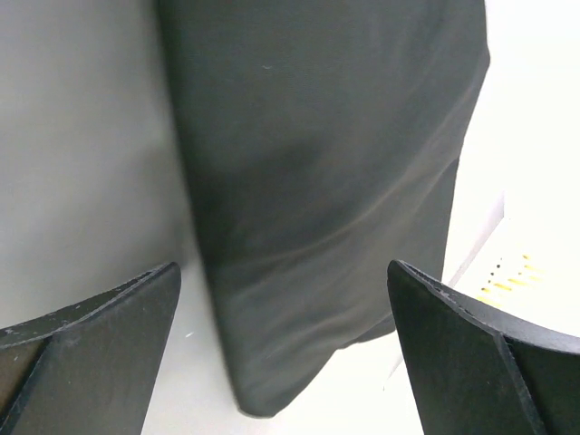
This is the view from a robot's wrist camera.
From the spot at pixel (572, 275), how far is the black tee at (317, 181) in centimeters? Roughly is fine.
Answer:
Best guess: 34cm.
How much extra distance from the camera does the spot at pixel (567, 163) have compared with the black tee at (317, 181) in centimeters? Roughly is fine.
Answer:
About 19cm.
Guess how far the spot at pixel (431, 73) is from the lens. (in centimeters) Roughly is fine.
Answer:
It's about 18cm away.
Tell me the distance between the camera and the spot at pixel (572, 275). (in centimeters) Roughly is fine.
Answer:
Looks like 35cm.
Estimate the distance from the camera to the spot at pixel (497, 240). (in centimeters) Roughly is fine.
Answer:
The spot at pixel (497, 240) sits about 41cm away.
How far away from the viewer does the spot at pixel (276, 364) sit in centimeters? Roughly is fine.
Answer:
About 18cm.
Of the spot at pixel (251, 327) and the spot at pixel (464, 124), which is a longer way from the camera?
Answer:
Looks like the spot at pixel (464, 124).
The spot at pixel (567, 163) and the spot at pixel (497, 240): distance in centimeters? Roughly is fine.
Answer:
11cm
